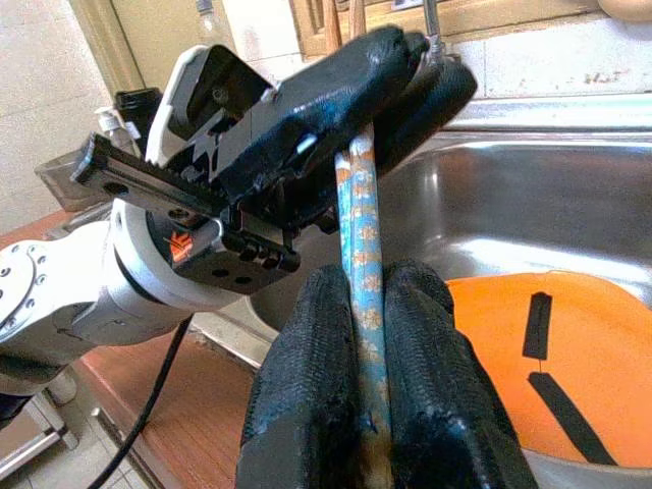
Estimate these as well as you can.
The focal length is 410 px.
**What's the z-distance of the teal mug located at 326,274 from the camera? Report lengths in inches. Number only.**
teal mug not found

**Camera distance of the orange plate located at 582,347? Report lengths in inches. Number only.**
13.2

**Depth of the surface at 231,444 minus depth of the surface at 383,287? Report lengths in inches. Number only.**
5.2

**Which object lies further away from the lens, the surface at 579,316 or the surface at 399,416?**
surface at 579,316

